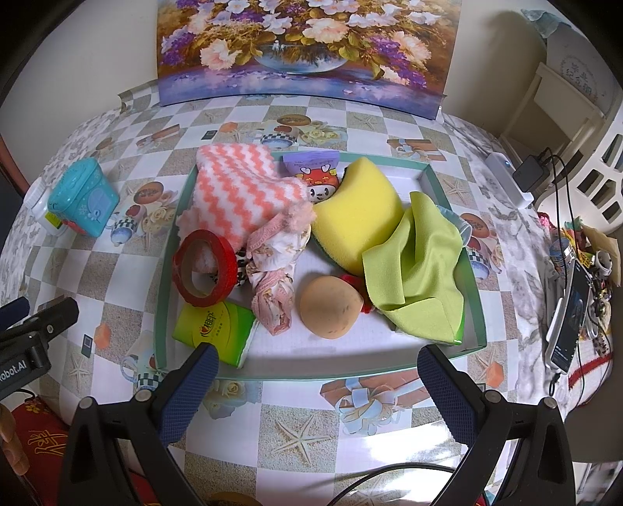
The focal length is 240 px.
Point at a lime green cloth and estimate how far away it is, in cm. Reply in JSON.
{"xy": [420, 269], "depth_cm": 17.6}
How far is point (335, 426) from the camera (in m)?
0.172
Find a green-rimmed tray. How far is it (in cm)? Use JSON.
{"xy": [401, 177], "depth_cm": 28.3}
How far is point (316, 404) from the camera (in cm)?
17.8
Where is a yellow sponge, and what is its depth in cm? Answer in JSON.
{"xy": [358, 214], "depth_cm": 18.7}
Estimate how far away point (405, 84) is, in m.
0.323
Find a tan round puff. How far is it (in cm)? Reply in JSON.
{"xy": [329, 308], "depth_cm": 18.3}
